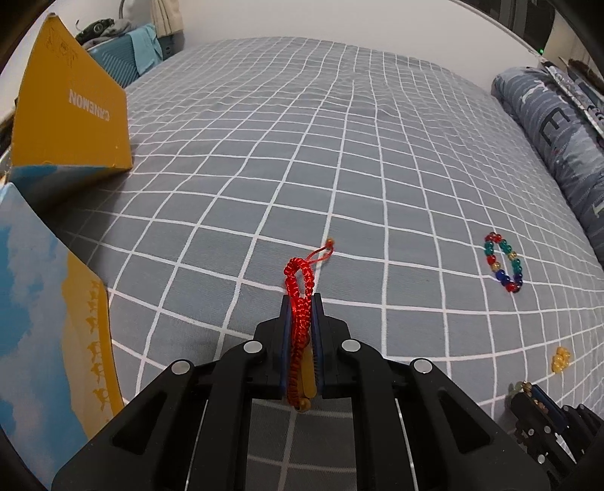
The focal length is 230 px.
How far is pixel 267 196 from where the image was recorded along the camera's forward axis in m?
0.201

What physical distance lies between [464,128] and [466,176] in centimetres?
26.4

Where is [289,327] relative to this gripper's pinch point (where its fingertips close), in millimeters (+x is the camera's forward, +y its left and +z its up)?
(-42, 4, 3)

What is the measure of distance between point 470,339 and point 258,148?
0.284 meters

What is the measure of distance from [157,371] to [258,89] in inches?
19.90

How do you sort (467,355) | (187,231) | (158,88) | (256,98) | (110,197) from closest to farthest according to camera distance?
1. (467,355)
2. (187,231)
3. (110,197)
4. (256,98)
5. (158,88)

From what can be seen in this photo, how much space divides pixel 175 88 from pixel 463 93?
0.899 metres

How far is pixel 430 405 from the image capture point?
44 millimetres

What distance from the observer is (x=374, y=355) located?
0.068 metres

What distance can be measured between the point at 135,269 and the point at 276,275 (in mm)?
113

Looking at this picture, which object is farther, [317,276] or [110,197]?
[110,197]

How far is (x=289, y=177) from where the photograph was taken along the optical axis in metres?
0.220

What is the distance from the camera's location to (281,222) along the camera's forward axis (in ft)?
0.601

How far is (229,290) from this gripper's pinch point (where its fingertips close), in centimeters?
4.9

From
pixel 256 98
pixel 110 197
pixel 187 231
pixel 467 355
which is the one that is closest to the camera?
pixel 467 355

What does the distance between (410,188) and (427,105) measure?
41.4 cm

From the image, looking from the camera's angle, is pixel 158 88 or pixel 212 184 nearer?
pixel 212 184

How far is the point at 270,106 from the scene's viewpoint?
342mm

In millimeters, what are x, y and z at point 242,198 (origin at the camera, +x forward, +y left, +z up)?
(198, 50, 43)

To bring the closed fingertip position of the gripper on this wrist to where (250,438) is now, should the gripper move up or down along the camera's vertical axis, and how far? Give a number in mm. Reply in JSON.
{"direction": "down", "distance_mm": 71}

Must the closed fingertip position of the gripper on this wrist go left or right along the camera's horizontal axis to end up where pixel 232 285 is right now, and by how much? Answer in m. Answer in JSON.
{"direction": "left", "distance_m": 0.044}

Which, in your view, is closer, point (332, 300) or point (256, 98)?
point (332, 300)

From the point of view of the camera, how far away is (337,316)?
0.141 metres

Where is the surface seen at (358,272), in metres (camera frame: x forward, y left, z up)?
(0.161, -0.041, -0.018)

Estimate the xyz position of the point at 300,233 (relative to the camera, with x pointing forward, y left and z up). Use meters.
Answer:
(0.178, 0.000, 0.011)

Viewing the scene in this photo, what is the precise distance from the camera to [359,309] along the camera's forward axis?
14.5cm

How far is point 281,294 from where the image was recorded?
148mm
